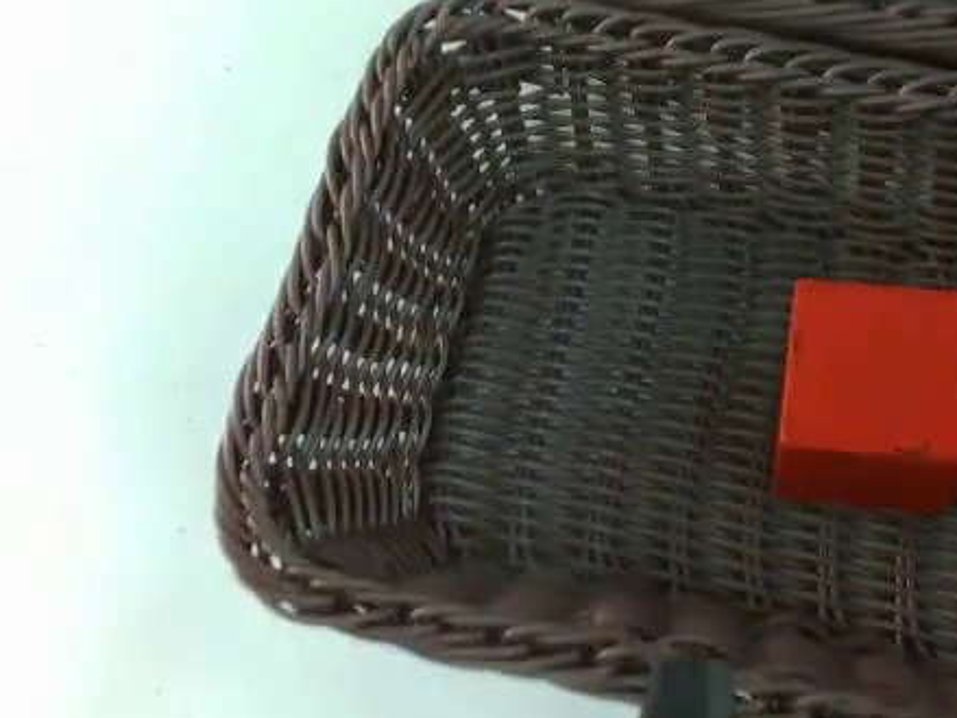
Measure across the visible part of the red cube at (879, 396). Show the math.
Real size ≈ 6.3 cm
Edge pixels: (870, 506), (889, 286)
Size in pixels = sqrt((889 - 870)^2 + (506 - 286)^2) = 221 px
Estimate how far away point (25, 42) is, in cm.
47.1
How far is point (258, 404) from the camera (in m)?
0.350
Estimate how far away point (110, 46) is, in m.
0.468
